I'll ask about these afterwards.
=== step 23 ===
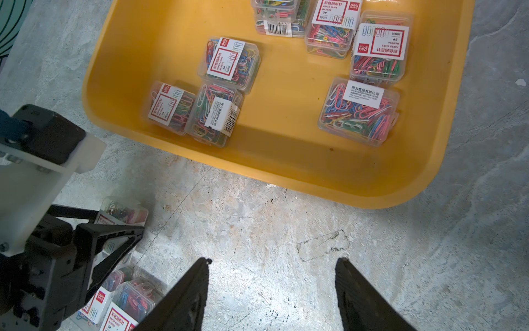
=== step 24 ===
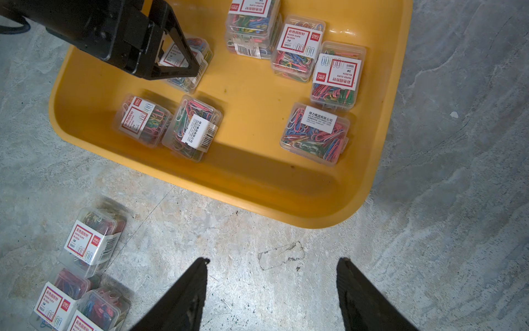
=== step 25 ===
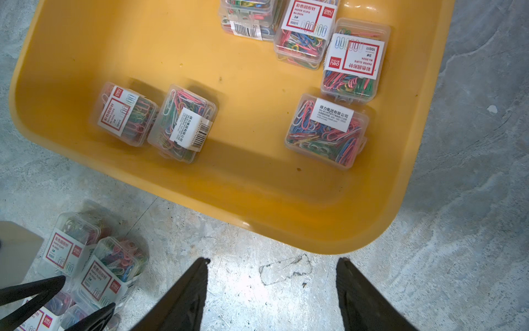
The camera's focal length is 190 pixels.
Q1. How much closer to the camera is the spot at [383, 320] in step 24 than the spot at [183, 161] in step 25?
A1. 5.7 in

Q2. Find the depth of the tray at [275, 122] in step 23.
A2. 9.1 in

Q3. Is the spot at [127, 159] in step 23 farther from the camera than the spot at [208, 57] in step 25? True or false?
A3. true

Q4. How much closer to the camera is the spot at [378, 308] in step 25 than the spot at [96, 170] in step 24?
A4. 8.1 in

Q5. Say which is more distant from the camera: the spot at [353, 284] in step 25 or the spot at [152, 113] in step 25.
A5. the spot at [152, 113] in step 25

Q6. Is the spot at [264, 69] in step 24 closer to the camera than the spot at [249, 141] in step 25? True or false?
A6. false

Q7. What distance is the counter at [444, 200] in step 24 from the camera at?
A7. 8.1 in

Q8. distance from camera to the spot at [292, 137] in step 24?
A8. 8.5 in

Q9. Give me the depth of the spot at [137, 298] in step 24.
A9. 9.4 in

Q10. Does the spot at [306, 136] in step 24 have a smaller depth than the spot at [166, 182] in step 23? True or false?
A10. true

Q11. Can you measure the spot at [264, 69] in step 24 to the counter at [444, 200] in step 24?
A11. 10.3 in

